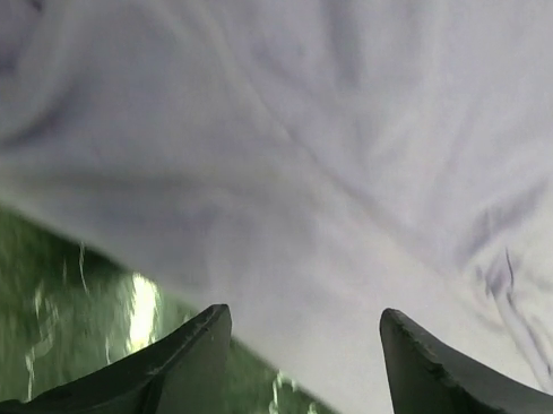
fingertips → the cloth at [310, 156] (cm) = 6.6
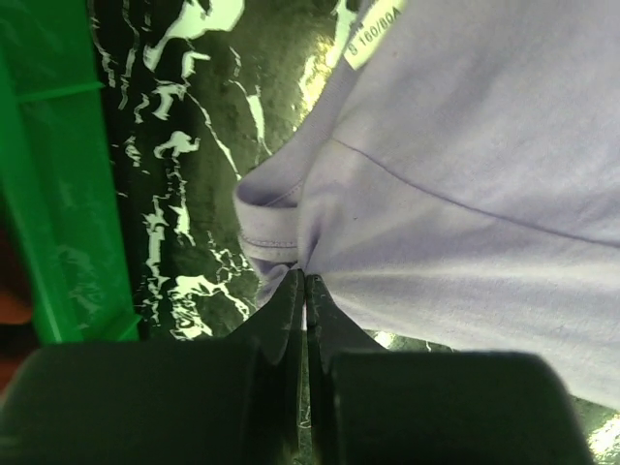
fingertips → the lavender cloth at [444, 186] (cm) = 6.3
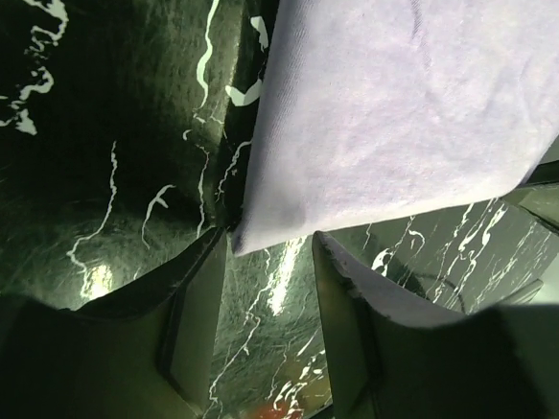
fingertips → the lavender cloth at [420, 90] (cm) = 9.2
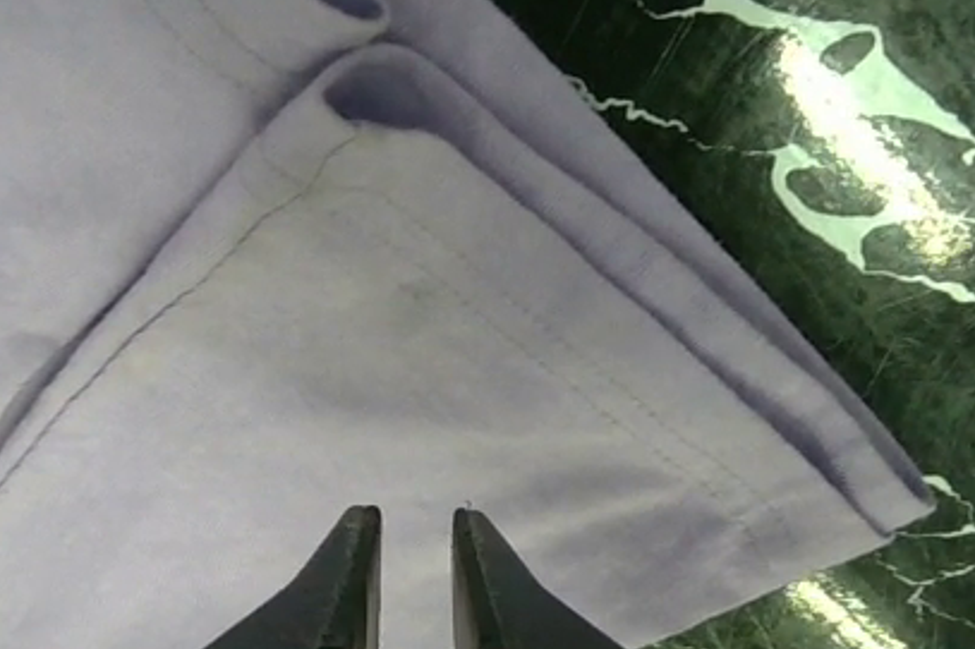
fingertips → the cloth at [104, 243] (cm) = 7.6
